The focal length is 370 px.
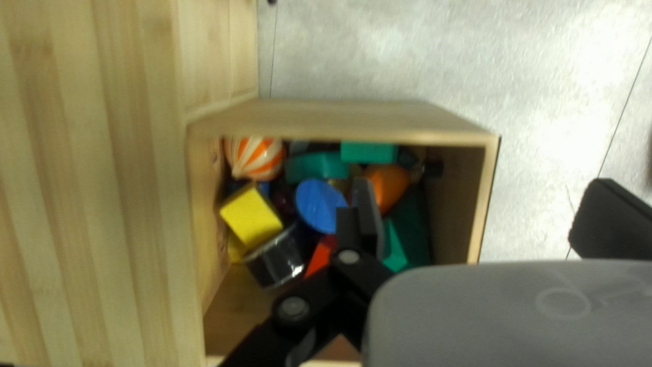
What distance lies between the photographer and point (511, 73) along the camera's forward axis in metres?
0.32

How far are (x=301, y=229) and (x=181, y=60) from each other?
150mm

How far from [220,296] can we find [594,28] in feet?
1.23

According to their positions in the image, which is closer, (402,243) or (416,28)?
(402,243)

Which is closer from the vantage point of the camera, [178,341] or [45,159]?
[45,159]

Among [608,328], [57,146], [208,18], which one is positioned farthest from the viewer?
[208,18]

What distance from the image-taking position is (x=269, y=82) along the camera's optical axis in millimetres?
332

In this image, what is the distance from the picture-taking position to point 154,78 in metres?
0.17

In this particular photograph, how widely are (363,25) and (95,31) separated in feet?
0.70

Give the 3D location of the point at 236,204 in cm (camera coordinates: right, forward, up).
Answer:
(-6.5, 27.5, -1.3)

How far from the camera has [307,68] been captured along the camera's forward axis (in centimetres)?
32.6

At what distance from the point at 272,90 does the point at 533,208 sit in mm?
269

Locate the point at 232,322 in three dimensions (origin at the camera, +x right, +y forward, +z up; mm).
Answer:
(-65, 263, -98)

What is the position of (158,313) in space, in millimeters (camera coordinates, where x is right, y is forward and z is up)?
(-99, 219, -76)

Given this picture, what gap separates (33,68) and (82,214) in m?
0.08

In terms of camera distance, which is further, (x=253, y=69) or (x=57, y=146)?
(x=253, y=69)

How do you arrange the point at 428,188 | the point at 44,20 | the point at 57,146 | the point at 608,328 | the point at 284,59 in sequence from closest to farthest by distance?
the point at 608,328, the point at 44,20, the point at 57,146, the point at 428,188, the point at 284,59

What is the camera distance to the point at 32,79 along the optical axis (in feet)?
0.56

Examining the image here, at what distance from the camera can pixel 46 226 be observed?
20.2 centimetres

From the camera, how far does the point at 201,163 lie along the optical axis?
9.72 inches

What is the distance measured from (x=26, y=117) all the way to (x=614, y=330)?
0.24 metres

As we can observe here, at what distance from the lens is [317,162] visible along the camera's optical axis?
10.59 inches

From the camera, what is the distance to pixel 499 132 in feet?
1.09
